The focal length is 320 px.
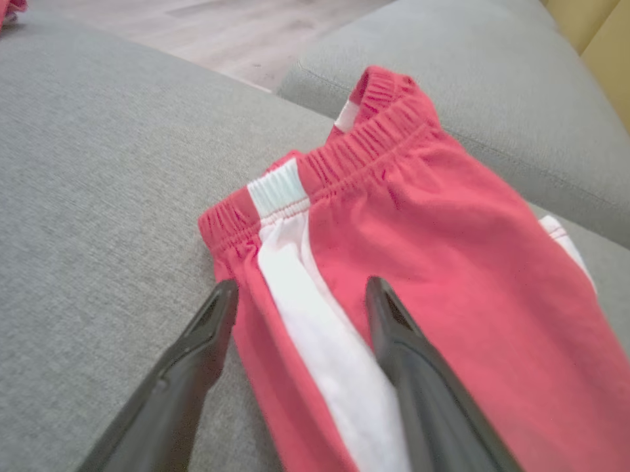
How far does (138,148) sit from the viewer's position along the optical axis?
17.8 cm

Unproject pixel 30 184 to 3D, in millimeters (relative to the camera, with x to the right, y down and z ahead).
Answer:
(-133, -25, 144)

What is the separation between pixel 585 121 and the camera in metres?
0.49

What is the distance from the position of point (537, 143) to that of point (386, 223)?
15.89 inches

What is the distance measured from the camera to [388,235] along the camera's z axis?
0.377ft

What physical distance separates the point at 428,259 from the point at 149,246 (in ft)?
0.36

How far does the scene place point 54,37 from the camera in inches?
10.75

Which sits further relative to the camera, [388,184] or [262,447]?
[388,184]

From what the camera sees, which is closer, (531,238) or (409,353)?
(409,353)

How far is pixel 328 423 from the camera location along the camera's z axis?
77mm

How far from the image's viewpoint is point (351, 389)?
0.08 metres

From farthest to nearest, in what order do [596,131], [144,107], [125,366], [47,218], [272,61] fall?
[272,61], [596,131], [144,107], [47,218], [125,366]

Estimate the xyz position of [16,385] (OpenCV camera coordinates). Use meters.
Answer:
(-0.093, 0.046, 0.089)

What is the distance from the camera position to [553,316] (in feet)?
0.34

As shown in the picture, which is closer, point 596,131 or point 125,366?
point 125,366

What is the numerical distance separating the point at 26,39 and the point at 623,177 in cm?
65.3

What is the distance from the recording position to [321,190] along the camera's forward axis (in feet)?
0.38

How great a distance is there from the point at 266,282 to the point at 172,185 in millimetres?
93

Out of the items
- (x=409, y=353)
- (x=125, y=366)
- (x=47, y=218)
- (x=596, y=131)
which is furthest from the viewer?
(x=596, y=131)

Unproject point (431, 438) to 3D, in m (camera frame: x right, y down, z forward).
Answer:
(0.022, 0.039, 0.059)

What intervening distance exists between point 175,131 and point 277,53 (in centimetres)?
136.8

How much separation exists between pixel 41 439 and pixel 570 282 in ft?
0.55

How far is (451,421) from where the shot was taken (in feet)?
0.20
